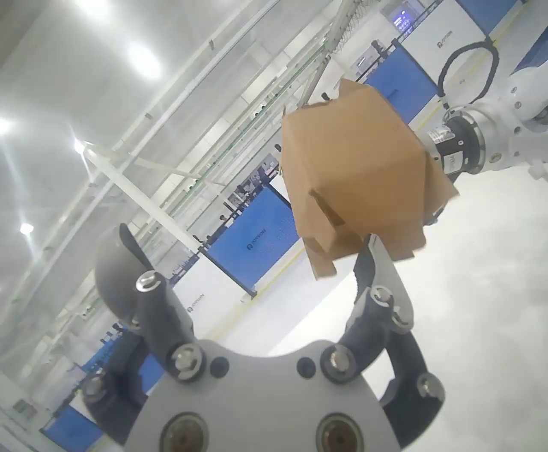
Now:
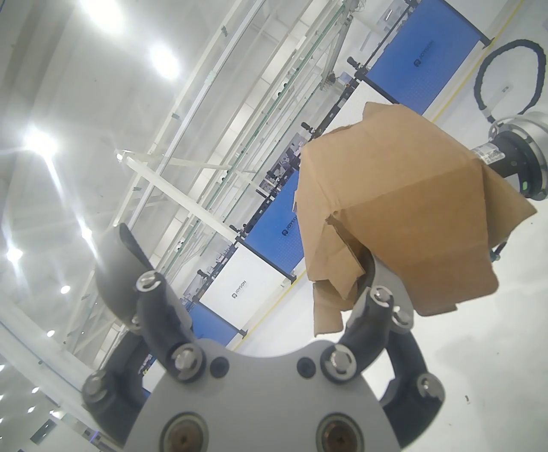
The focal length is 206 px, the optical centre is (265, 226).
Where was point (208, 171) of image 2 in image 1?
[175, 177]
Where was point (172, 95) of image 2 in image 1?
[148, 95]
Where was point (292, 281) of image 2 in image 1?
[252, 297]
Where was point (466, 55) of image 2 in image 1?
[423, 106]
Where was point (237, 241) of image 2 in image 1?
[199, 251]
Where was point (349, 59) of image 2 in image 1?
[323, 94]
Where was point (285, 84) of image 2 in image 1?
[263, 107]
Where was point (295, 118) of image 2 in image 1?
[269, 139]
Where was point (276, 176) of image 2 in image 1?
[246, 191]
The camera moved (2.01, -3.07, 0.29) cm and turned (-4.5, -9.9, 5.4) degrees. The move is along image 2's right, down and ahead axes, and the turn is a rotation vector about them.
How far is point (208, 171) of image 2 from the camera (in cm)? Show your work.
In image 1: (175, 177)
Lens distortion: small
Without the rotation = (175, 177) rotated by (4.5, 9.9, -5.4) degrees = (209, 170)
Disparity in x = 209 − 208 = 1 px, too small to triangulate
Depth by eye ≈ 553.2 cm
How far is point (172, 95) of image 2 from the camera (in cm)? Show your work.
In image 1: (148, 95)
Lens distortion: too large to triangulate
Depth by eye ≈ 424.1 cm
